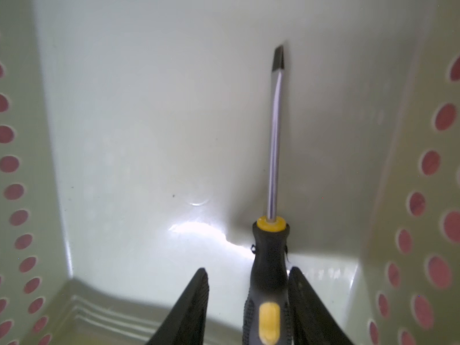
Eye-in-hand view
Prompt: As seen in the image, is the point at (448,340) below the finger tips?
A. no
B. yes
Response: B

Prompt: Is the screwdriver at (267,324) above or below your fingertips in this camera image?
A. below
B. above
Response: A

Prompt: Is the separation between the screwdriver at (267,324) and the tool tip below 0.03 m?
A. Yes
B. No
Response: A

